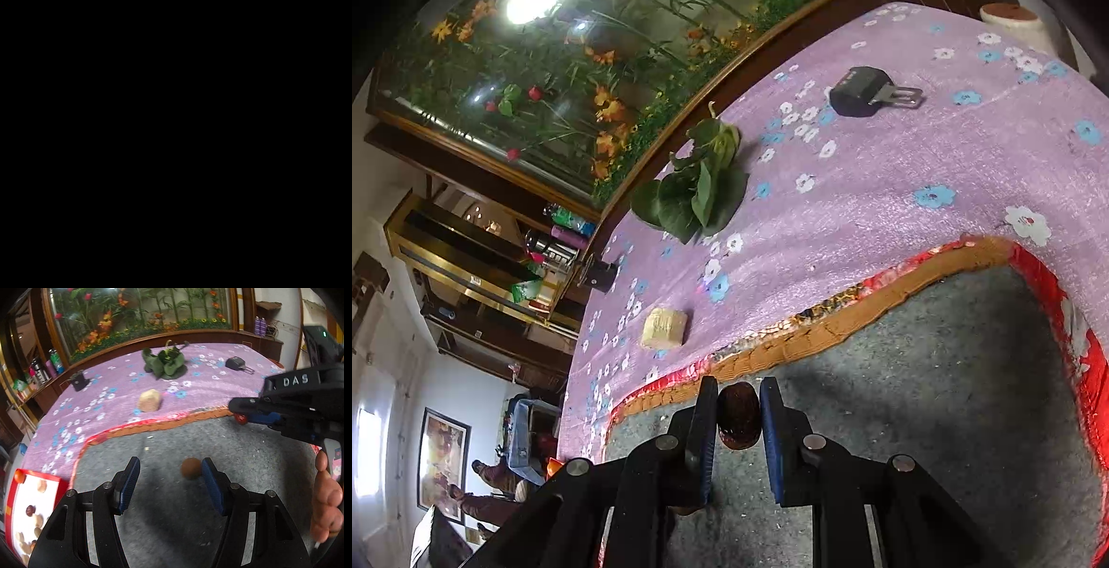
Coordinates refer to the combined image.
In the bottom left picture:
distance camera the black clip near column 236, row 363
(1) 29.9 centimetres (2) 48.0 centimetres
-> 1
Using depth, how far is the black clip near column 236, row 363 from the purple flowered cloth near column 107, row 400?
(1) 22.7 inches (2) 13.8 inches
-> 2
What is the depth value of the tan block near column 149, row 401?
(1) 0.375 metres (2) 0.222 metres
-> 2
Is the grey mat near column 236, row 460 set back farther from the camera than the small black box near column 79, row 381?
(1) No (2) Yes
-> 1
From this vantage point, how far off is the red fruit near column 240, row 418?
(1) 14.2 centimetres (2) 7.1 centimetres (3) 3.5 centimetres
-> 1
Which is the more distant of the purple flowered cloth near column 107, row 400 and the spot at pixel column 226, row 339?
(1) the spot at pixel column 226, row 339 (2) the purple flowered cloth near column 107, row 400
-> 1
